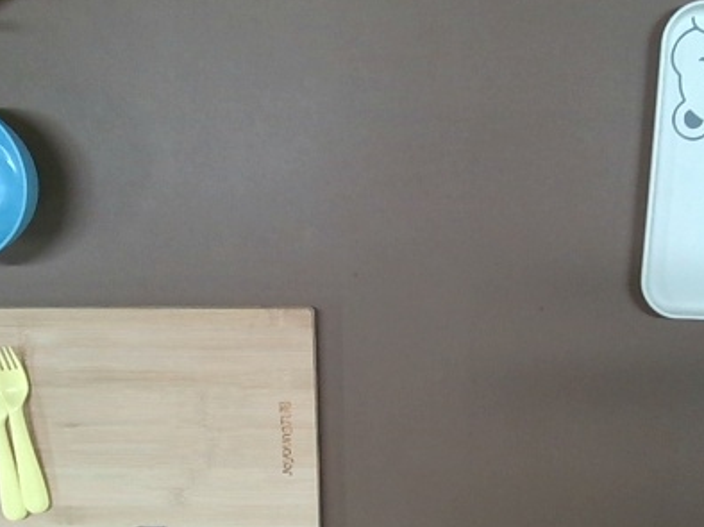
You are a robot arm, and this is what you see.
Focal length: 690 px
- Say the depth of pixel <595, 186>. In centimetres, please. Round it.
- 59 cm.
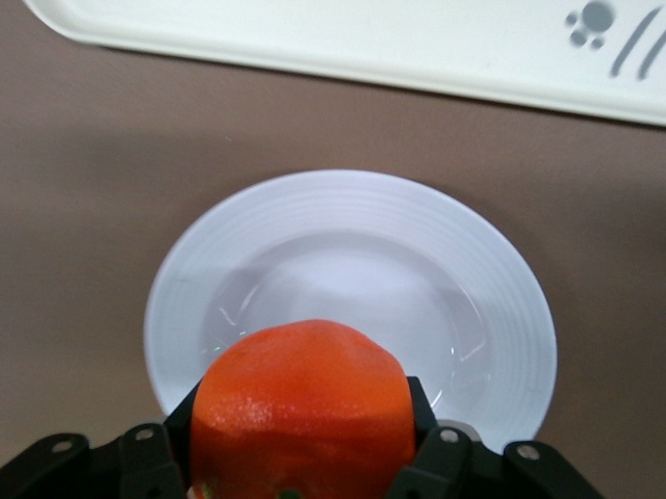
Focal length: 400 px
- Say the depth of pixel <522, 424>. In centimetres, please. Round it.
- 22 cm.
